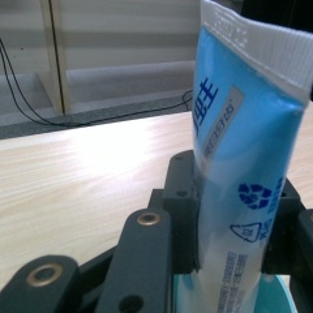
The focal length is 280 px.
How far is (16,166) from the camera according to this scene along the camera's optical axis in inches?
12.80

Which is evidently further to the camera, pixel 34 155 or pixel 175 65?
pixel 175 65

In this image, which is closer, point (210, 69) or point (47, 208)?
point (210, 69)

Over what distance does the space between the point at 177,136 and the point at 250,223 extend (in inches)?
13.08

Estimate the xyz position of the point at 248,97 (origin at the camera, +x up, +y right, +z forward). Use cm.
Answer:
(1.3, 1.9, 5.8)

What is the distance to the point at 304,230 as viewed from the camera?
6.5cm

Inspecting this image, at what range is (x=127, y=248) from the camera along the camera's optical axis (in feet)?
0.207

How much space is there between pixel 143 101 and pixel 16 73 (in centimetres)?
69.6

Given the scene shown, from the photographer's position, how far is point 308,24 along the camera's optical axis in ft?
3.844

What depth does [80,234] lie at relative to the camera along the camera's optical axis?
26.8cm

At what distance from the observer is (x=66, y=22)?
1257mm

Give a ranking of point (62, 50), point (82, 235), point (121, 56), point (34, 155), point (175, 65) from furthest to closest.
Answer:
point (175, 65), point (121, 56), point (62, 50), point (34, 155), point (82, 235)

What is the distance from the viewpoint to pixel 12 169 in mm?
321

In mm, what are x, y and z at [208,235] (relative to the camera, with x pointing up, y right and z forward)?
(-21, 14, 75)

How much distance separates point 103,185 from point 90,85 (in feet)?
4.827

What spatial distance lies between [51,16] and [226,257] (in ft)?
4.463

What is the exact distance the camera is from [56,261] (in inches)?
2.51
